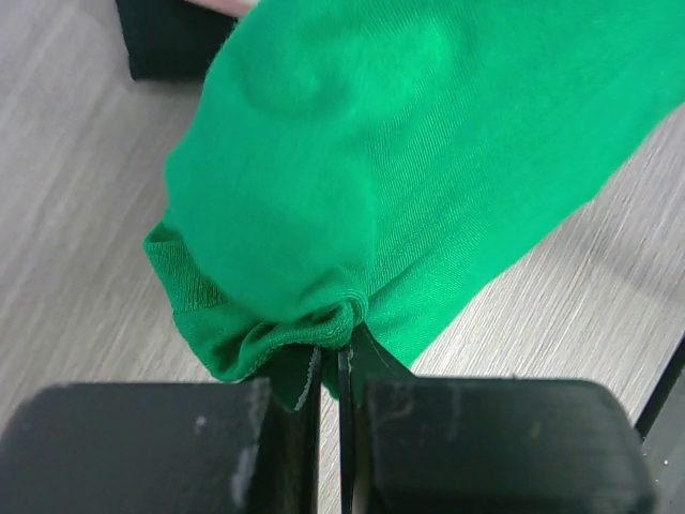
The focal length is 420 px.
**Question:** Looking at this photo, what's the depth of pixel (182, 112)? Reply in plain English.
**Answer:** It's 9.3 inches away.

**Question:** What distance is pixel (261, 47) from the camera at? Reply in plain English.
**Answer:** The camera is 5.0 inches from pixel (261, 47).

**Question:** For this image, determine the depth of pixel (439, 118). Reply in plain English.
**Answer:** 5.9 inches.

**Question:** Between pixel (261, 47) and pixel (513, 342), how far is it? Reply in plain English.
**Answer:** They're about 10.8 inches apart.

